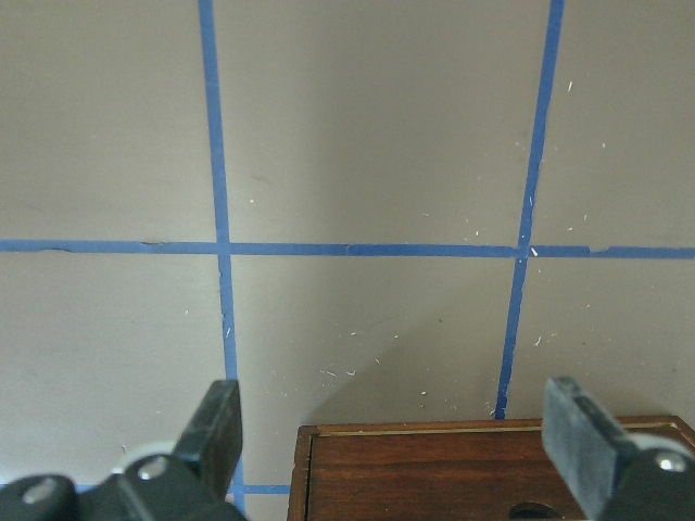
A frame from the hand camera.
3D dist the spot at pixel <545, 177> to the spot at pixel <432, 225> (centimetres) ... 9.3
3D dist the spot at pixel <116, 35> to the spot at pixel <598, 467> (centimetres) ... 38.1
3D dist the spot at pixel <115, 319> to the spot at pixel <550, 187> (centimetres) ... 36.5
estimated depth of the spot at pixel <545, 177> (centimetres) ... 39.0
